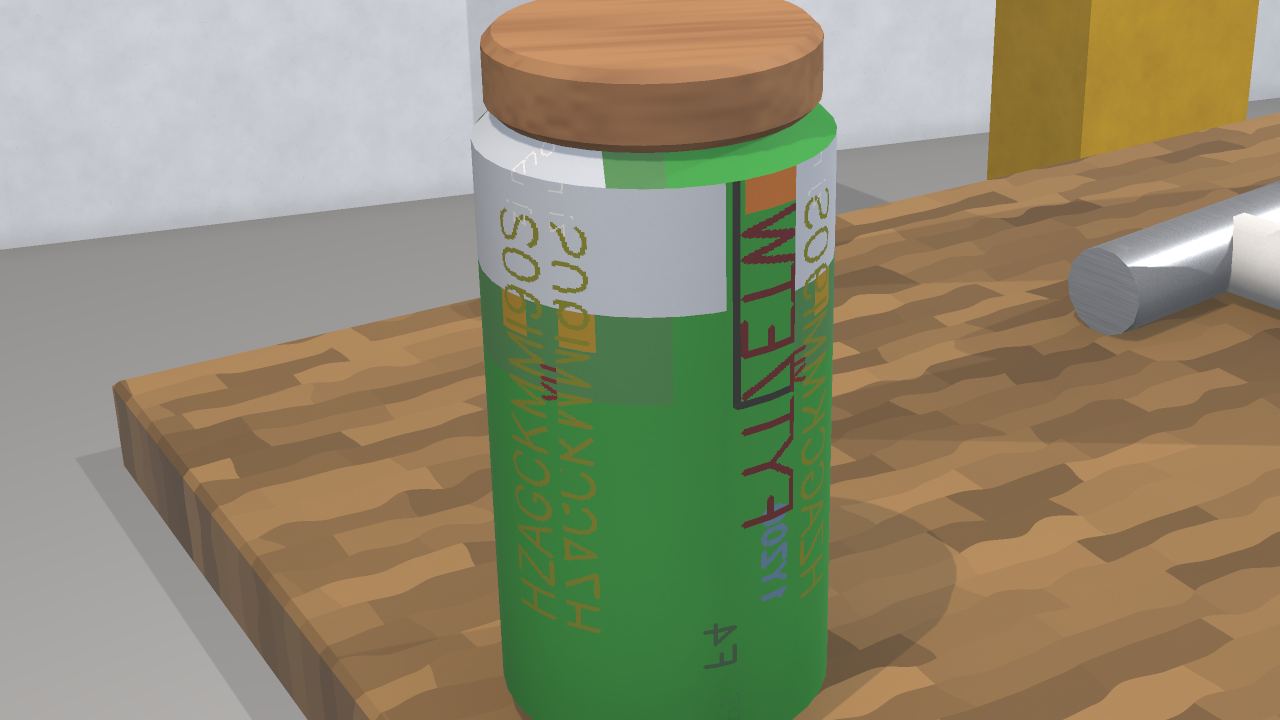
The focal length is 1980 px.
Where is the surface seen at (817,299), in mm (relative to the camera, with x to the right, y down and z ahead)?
(33, -11, 370)

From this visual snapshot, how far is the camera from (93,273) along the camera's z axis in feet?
8.943

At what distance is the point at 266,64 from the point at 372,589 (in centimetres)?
245.0

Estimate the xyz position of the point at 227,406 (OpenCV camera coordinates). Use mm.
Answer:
(-116, 13, 556)

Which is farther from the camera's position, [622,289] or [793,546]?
[793,546]

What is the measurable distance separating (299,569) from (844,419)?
0.156 metres

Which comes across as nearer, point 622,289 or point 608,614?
point 622,289

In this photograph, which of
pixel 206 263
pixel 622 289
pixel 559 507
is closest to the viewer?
pixel 622 289

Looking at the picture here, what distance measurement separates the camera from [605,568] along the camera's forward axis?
37.6cm

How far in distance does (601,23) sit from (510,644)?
128mm

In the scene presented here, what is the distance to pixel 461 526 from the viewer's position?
49.0 cm

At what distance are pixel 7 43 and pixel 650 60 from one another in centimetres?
254.8

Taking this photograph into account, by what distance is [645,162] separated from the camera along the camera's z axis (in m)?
0.344

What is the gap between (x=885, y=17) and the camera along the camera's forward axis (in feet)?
10.055

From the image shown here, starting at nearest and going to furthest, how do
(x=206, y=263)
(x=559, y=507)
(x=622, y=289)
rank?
1. (x=622, y=289)
2. (x=559, y=507)
3. (x=206, y=263)

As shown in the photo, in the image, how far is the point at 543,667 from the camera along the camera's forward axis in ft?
1.295

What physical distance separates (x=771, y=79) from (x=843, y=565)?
16.0 cm

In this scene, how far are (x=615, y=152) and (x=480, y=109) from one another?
2624mm

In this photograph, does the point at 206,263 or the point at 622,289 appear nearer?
the point at 622,289

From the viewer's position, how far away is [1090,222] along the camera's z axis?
26.43 inches

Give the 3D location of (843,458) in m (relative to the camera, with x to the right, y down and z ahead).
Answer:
(0.053, 0.026, 0.518)

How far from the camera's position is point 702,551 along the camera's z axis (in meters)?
0.373

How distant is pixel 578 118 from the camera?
34.3 cm
